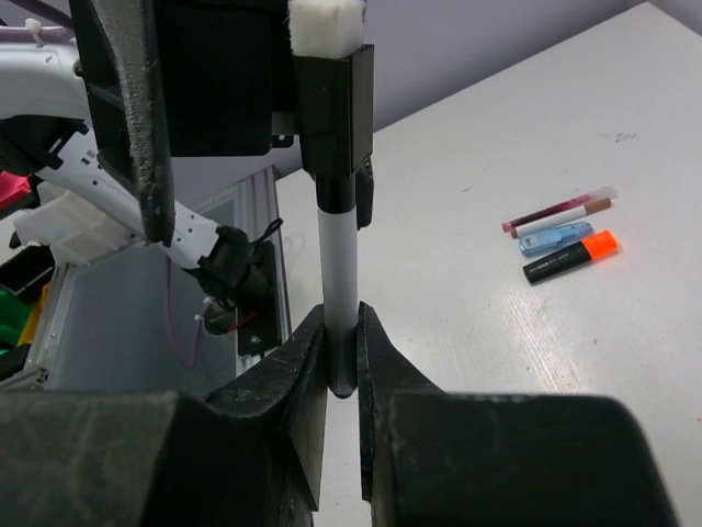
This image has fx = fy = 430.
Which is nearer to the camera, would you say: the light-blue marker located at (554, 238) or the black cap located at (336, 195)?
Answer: That's the black cap.
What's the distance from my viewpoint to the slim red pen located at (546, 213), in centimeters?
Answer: Depth: 55.7 cm.
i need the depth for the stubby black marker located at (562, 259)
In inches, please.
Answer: Maybe 19.9 in.
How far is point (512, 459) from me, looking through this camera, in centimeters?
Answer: 3.1 cm.
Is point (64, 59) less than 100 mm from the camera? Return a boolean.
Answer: False
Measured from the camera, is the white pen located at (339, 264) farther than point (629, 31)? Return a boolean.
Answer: False
